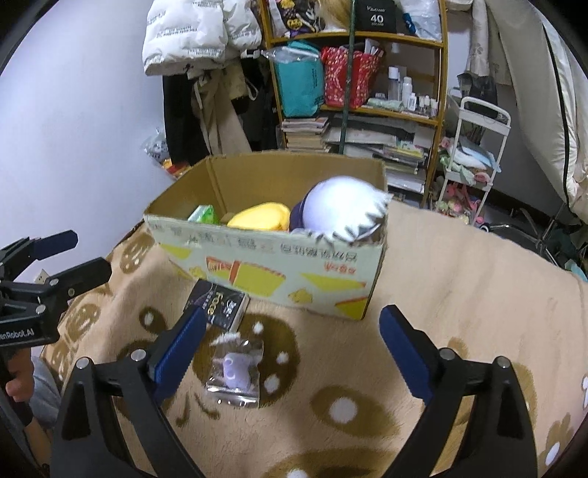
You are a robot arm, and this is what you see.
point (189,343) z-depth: 8.4 cm
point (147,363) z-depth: 6.0 cm
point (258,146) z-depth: 108.0 cm
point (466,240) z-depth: 27.9 cm
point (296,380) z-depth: 19.0 cm
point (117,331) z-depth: 23.4 cm
